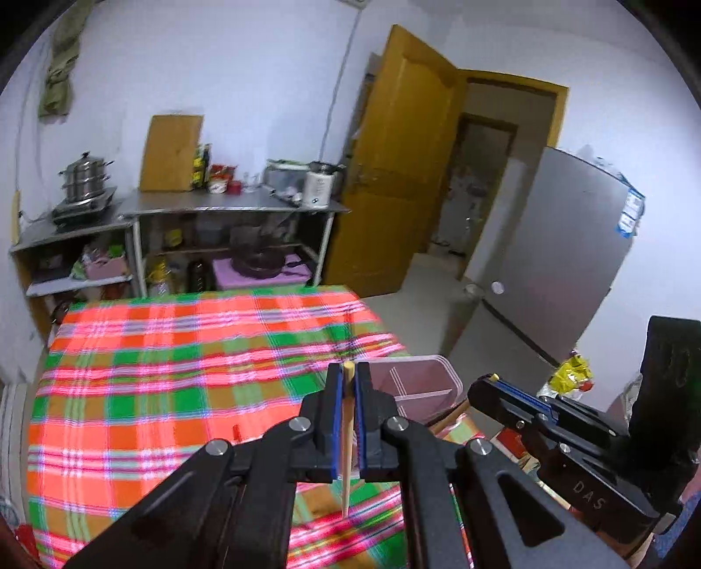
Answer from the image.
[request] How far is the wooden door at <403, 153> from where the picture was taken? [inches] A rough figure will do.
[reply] Depth: 59 in.
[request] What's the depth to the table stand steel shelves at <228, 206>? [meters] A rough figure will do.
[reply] Somewhere near 1.08 m.
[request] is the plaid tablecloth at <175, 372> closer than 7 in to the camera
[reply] no
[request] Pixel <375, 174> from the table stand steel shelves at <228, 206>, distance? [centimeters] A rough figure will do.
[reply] About 89 cm.
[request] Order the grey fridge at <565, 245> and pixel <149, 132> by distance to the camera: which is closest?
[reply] That's the grey fridge at <565, 245>.
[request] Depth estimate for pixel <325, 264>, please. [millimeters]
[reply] Pixel <325, 264> sits about 1715 mm away.
